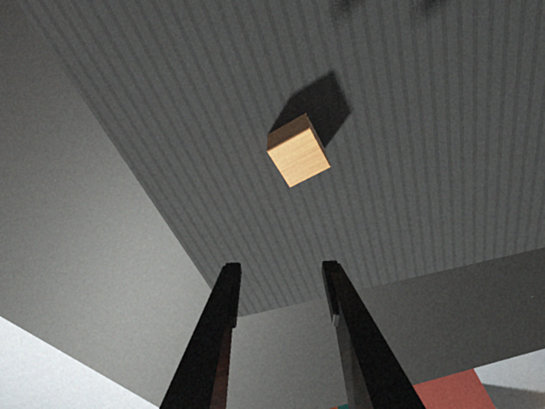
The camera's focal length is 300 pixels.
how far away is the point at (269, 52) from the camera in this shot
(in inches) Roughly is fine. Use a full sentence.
The camera depth at the point at (269, 52) is 8in.
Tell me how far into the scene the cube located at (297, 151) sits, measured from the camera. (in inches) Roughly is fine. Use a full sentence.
The camera depth at the cube located at (297, 151) is 8in.
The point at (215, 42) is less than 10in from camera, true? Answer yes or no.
Yes.
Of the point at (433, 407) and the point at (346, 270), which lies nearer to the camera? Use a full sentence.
Comparing the point at (433, 407) with the point at (346, 270), the nearer to the camera is the point at (346, 270).
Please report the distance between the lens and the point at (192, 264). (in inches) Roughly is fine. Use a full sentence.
From where the picture was taken, the point at (192, 264) is about 12in away.
